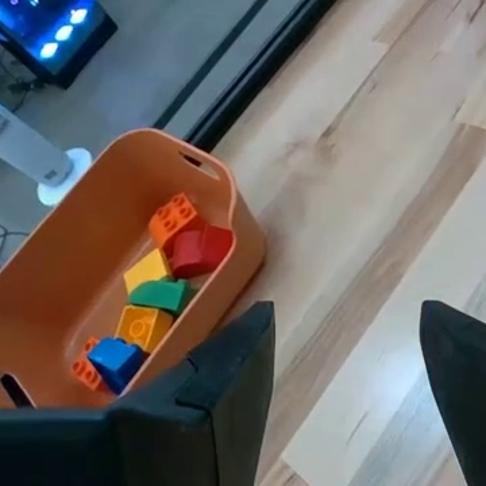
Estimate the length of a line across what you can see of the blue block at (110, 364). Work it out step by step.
Actual size ≈ 2.8 cm
Edge pixels: (101, 376), (126, 345)
Size in pixels = √((126 − 101)² + (376 − 345)²) = 40 px
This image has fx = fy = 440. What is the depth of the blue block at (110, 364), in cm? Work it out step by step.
Distance from the camera = focal length × actual size / size in pixels = 440 × 2.8 / 40 = 30.8 cm
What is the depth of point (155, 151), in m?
0.345
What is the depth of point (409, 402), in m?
0.261
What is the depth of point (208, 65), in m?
1.963
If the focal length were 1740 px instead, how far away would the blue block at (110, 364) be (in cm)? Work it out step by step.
Distance from the camera = focal length × actual size / size in pixels = 1740 × 2.8 / 40 = 121.8 cm
